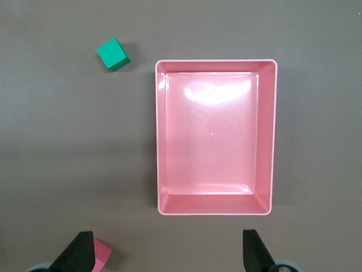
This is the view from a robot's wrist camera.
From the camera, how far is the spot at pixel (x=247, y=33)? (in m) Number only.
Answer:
0.583
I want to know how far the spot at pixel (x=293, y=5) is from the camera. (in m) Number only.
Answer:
0.572
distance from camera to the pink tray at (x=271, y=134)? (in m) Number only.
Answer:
0.515
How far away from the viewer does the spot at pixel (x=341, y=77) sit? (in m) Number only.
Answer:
0.585
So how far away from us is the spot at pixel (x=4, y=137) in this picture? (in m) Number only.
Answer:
0.635
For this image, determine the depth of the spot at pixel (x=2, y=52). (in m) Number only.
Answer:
0.610
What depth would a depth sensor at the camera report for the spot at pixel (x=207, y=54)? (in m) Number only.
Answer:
0.592
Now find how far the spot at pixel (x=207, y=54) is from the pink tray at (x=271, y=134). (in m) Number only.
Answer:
0.236
